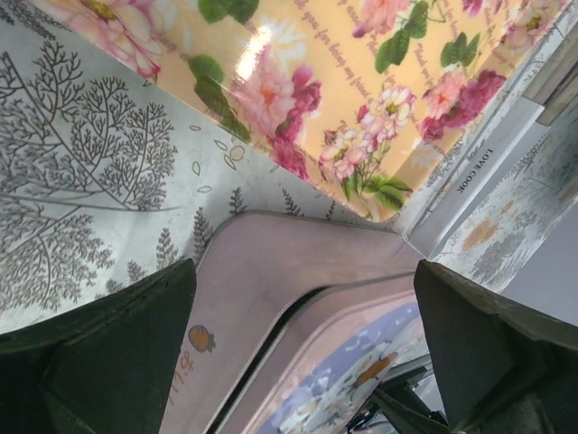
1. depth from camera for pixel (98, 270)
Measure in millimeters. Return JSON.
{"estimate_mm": 167}
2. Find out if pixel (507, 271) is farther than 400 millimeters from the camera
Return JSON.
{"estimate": true}
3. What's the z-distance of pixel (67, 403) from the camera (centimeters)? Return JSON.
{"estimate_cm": 7.3}
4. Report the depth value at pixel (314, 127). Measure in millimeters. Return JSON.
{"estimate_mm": 186}
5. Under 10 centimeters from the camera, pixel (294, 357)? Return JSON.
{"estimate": false}
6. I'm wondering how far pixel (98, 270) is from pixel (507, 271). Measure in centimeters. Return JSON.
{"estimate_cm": 67.8}
